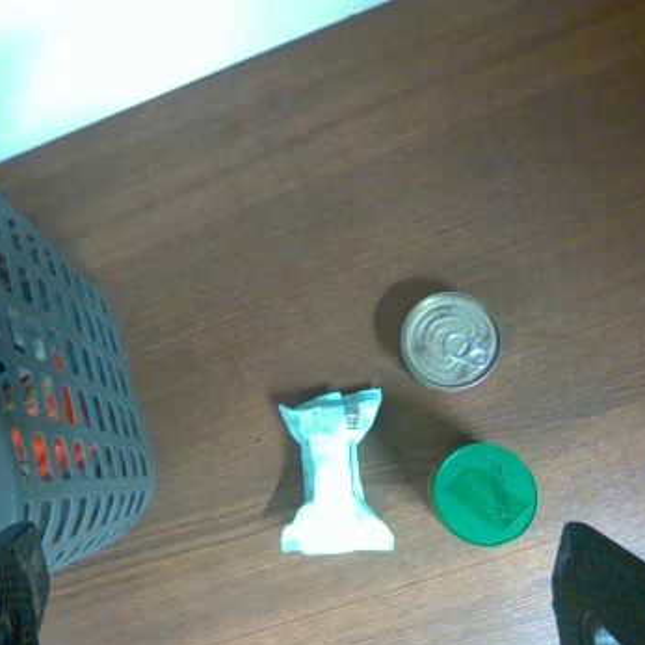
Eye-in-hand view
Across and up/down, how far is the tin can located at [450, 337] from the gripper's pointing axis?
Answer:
right by 4.4 in, then down by 4.9 in
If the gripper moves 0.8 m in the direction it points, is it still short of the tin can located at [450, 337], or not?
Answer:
no
